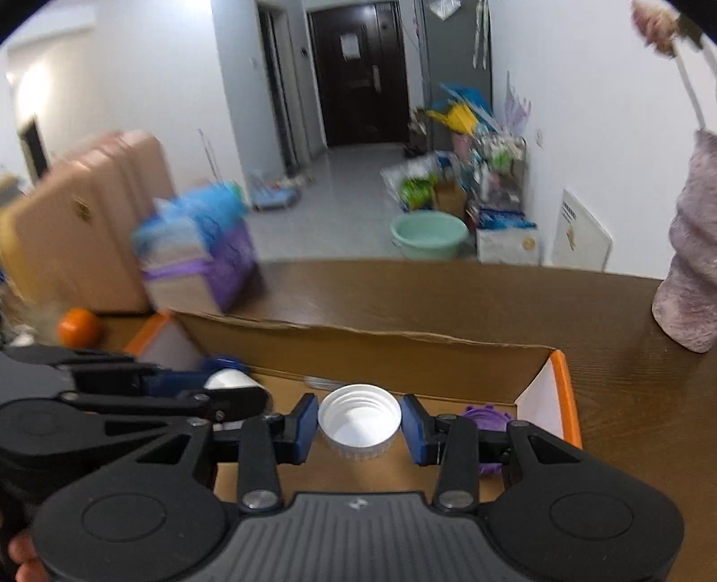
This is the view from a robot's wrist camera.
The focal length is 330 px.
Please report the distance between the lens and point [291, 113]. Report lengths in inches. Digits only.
125
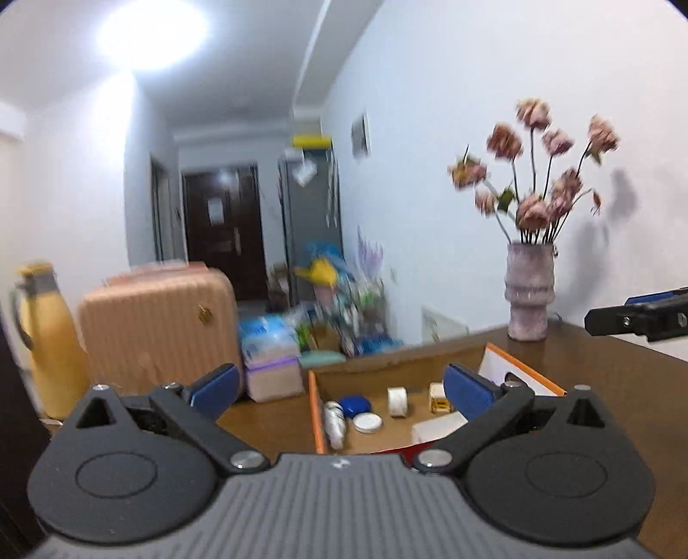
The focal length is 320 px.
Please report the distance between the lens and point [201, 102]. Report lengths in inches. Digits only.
119
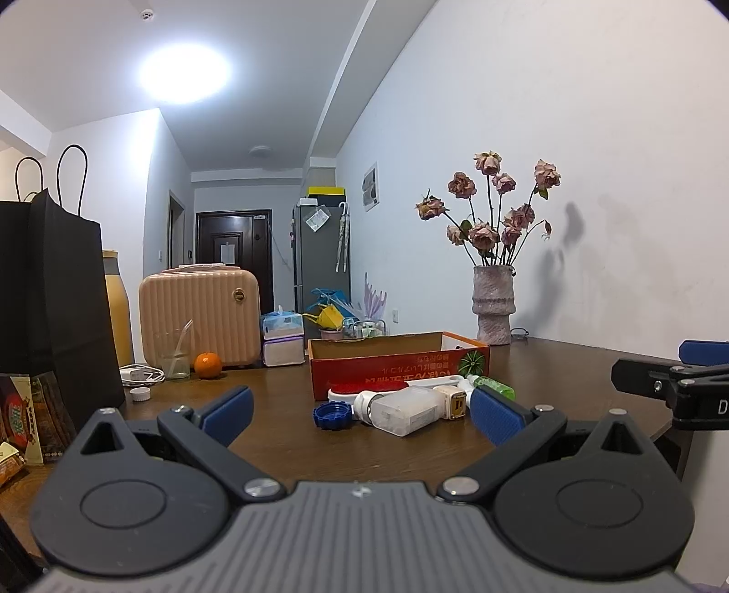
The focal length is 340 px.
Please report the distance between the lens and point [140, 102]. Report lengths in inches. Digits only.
87
